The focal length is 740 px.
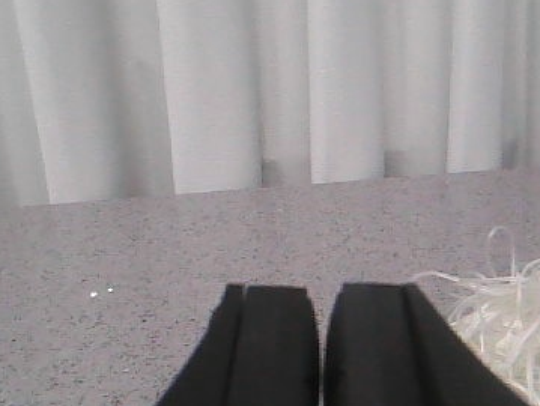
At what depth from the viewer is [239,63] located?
27.14 inches

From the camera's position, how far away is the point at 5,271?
1.965ft

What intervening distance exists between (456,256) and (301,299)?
46.5cm

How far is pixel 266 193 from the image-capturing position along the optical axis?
2.304 ft

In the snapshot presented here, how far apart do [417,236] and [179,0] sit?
11.55 inches

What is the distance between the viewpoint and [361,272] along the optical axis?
542mm

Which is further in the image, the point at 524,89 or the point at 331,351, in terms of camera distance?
the point at 524,89

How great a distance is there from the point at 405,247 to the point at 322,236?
0.070 meters

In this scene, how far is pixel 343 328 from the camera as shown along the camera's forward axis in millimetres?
105

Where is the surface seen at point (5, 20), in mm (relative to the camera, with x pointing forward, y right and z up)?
(700, -244, 170)

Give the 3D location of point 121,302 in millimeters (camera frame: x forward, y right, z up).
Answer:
(535, -104, -70)

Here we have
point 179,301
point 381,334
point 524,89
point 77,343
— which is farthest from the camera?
point 524,89

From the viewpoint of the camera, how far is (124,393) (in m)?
0.439

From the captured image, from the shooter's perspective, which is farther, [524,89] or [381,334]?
[524,89]

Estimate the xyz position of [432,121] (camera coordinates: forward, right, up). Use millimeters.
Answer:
(720, 161, 81)

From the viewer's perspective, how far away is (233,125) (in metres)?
0.707

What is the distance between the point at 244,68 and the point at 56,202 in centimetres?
22.1

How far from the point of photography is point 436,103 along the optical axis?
2.331ft

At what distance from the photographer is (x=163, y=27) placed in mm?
657

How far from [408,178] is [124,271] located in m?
0.289

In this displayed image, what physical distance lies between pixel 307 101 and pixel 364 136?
2.58 inches

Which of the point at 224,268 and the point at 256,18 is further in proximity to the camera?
the point at 256,18

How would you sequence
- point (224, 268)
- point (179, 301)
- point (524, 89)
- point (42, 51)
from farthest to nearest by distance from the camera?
point (524, 89), point (42, 51), point (224, 268), point (179, 301)
